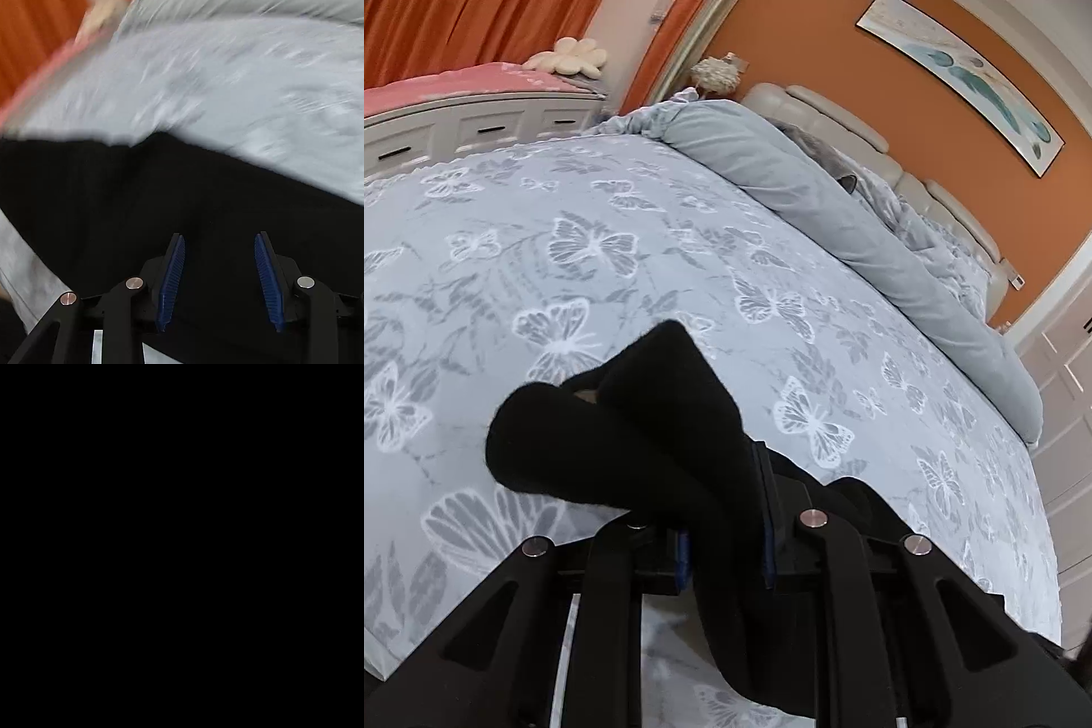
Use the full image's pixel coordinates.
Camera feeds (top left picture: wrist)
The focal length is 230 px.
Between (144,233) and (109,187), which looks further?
(109,187)

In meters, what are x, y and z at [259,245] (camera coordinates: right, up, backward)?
(0.037, -0.032, -0.104)

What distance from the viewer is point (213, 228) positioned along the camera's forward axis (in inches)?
8.05

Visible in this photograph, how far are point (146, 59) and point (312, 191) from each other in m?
0.571

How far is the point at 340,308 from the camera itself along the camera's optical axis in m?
0.058

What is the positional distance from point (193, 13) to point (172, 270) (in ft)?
3.363

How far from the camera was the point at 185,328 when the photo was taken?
0.161 meters

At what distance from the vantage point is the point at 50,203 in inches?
12.18

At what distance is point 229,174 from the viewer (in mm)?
233

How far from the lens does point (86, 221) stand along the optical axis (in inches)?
10.39

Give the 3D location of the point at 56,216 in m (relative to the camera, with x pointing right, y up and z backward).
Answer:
(-0.181, -0.047, -0.288)

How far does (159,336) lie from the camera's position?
0.533 ft

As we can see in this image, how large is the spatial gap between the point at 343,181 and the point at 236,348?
18.6 centimetres

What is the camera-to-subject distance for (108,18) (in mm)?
1715

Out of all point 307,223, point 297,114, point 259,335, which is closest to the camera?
point 259,335

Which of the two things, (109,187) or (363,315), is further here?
(109,187)

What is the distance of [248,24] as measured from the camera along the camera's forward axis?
0.560 m

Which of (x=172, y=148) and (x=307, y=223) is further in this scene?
(x=172, y=148)

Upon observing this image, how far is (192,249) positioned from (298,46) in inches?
18.40

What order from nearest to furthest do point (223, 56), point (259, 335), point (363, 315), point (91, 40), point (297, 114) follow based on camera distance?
point (363, 315)
point (259, 335)
point (297, 114)
point (223, 56)
point (91, 40)

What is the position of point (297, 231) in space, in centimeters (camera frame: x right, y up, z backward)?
(9.5, -4.2, -17.0)

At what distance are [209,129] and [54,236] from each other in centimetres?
25.5

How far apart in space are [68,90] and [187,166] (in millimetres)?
649
